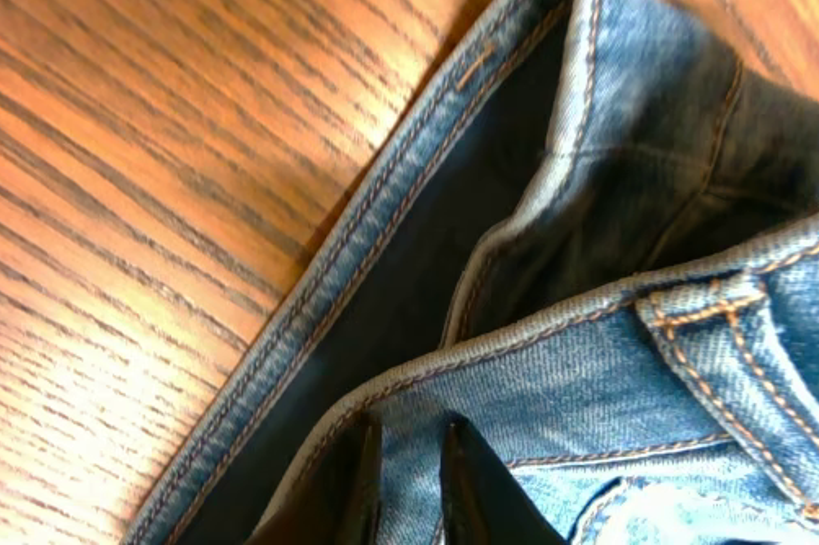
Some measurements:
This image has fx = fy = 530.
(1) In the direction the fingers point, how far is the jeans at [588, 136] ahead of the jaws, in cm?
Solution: 0.8
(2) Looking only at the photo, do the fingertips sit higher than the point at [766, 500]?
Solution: yes
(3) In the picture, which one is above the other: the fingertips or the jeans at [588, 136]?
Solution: the jeans at [588, 136]
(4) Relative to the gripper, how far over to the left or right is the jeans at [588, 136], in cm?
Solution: 2.7 to the right
